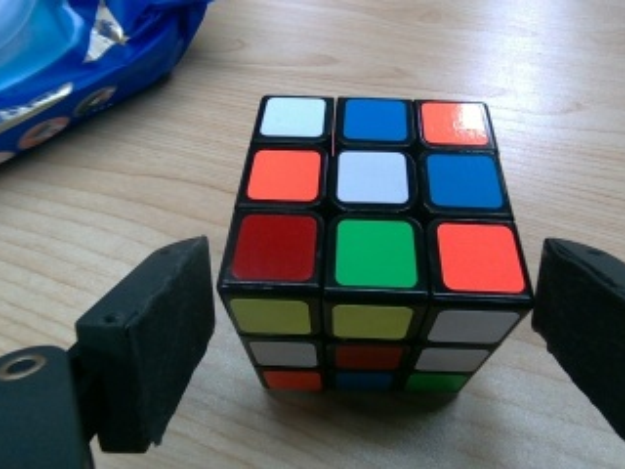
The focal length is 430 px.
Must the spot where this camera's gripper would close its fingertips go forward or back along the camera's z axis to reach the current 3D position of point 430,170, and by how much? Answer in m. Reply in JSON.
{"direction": "back", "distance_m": 0.030}

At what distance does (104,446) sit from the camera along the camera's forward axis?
0.07 meters

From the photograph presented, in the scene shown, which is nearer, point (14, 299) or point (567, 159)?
point (14, 299)

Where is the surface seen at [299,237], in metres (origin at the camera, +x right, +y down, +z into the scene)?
(-0.002, 0.001, 0.074)

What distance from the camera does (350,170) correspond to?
82mm

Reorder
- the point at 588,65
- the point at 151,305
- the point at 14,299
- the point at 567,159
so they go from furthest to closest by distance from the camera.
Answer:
1. the point at 588,65
2. the point at 567,159
3. the point at 14,299
4. the point at 151,305

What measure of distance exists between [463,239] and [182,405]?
3.54 inches

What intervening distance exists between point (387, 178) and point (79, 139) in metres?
0.16

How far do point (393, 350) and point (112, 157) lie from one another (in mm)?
148

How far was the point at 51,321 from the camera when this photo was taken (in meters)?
0.14

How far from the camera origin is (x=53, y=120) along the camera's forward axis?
0.17 metres

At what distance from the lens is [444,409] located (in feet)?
0.37

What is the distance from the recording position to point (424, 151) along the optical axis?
0.09 metres

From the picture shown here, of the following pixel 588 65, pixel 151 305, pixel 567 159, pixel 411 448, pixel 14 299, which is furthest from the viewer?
pixel 588 65

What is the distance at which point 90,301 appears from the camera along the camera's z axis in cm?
14.0

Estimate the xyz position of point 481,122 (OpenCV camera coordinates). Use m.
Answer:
(0.036, -0.024, 0.089)

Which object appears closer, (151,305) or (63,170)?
(151,305)

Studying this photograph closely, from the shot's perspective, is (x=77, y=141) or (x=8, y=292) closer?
(x=8, y=292)

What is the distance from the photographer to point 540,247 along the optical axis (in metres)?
0.14

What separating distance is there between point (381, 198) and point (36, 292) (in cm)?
12.4

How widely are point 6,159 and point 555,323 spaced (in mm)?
197

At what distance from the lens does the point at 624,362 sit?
0.216 ft

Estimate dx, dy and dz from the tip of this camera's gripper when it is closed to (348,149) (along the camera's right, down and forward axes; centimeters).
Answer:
(-0.8, -2.6, -2.6)

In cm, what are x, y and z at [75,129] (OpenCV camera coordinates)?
(-10.3, -4.6, 19.0)

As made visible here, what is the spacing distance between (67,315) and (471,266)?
0.12 meters

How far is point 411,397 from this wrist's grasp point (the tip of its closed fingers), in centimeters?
3.9

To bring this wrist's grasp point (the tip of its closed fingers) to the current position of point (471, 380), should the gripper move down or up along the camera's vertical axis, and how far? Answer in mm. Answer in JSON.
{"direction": "down", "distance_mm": 33}
